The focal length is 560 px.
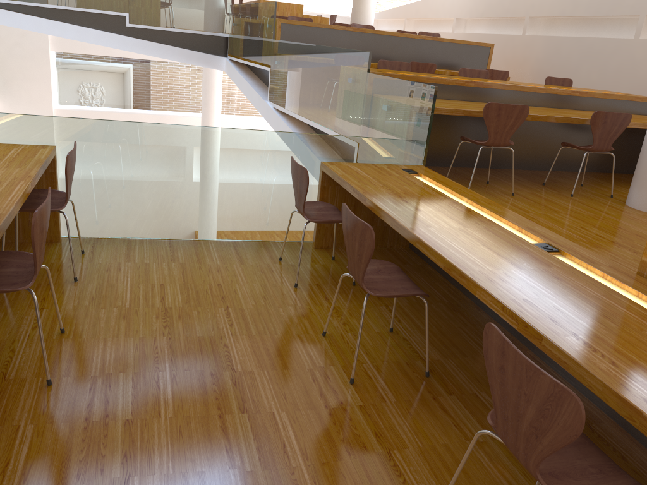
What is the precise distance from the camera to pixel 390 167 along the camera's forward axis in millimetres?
3766

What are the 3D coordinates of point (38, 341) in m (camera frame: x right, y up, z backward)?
(-1.24, -0.43, -2.45)

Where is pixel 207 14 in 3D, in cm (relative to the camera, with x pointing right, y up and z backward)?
(-189, 373, -914)

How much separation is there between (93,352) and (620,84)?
683cm

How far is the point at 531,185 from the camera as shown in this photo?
482 centimetres

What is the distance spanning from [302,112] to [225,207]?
2.77 meters

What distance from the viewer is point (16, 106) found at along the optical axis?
12.6 metres

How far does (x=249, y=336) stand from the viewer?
267 cm

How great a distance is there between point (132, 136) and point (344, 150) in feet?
4.51

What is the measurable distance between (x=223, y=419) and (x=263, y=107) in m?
5.96

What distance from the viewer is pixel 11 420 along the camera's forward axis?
1961mm

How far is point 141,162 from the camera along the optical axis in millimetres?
3557

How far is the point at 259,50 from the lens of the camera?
7.71 metres

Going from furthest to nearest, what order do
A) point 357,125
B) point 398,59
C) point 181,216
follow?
1. point 398,59
2. point 357,125
3. point 181,216

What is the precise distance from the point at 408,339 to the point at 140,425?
1355 millimetres

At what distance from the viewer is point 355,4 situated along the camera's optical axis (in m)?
10.1

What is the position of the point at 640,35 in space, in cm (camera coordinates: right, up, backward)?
(372, 243, -657)

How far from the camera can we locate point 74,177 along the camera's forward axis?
3.50 metres

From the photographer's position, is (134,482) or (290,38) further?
(290,38)

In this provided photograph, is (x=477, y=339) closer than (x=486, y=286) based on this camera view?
No

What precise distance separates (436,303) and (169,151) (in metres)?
1.91

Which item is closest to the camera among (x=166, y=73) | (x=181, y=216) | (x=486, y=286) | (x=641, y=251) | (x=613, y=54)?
(x=486, y=286)

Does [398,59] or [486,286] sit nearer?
[486,286]
